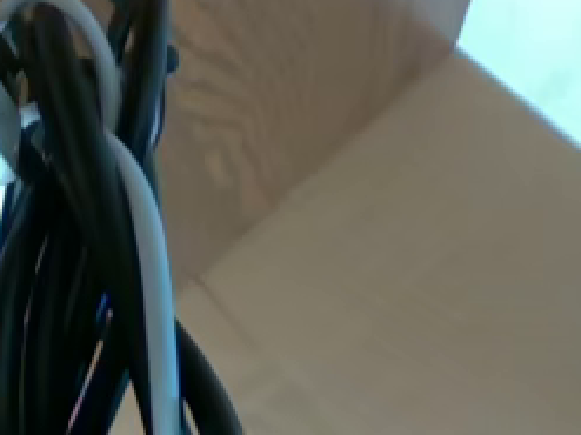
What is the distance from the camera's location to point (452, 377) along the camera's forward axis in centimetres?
84.3

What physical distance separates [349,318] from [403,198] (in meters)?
0.150

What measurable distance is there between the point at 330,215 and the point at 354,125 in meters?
0.105

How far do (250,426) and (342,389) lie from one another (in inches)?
4.31

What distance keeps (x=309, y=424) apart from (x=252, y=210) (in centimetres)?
24.4

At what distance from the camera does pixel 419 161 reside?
2.984ft

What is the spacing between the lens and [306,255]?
0.891 meters

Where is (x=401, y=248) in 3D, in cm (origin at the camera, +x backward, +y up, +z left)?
(-88.5, -3.5, -11.9)

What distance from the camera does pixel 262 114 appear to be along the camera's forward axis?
2.209 feet

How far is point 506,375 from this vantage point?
840 millimetres

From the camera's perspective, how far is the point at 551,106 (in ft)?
2.922

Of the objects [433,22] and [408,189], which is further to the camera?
[408,189]

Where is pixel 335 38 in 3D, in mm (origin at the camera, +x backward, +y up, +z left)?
(-666, 150, -34)

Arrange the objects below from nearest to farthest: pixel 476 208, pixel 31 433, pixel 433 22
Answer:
pixel 31 433
pixel 433 22
pixel 476 208

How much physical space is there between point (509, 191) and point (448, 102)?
4.91 inches

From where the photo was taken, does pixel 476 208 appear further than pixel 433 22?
Yes

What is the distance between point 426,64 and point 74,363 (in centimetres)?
86.0

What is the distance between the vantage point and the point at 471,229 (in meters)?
0.885

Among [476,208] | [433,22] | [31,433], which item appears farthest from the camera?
[476,208]

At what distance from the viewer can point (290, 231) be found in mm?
900

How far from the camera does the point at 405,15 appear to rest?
2.471ft

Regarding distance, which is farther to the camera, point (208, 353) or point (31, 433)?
point (208, 353)

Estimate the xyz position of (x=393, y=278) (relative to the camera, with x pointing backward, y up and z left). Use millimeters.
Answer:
(-877, -69, -111)
